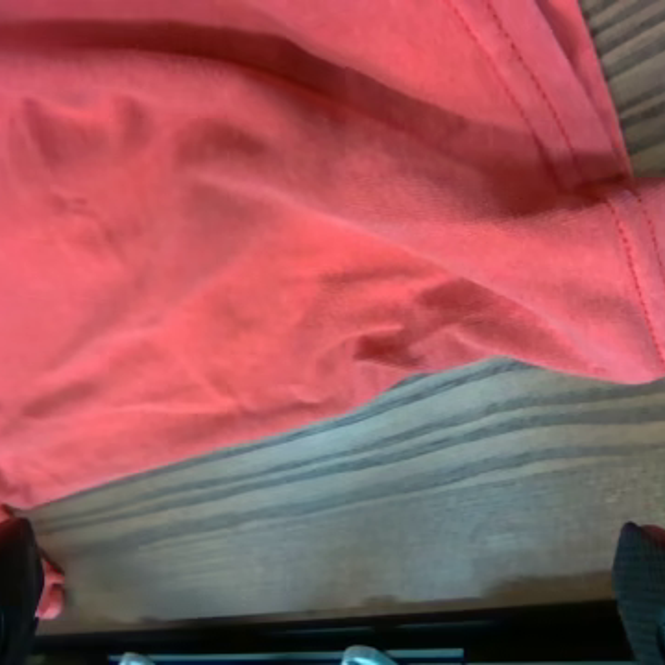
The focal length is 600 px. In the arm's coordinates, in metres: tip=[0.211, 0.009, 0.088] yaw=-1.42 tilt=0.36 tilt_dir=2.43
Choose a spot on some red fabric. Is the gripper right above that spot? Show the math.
Red fabric: at (146, 218)
Where the gripper would land: (430, 268)
Offset right in the image ~ -0.096 m
Offset up in the image ~ -0.006 m (measured parallel to the ground, though from here the point appears above the landing spot)
Image right, in the arm's axes = (cos(yaw), sin(yaw)) = (cos(-1.42), sin(-1.42)) = (0.150, -0.989)
Image up, in the arm's axes = (-sin(yaw), cos(yaw)) = (0.989, 0.150)
Move = offset right * image right + offset up * image up = -0.096 * (0.150, -0.989) + (-0.006) * (0.989, 0.150) = (-0.020, 0.094) m
New position = tip + move = (0.211, 0.009) + (-0.020, 0.094) = (0.191, 0.103) m
Length of the move = sqrt((-0.020)**2 + 0.094**2) = 0.096 m
Lined up (within 0.02 m)? 0.096 >= 0.02, so no
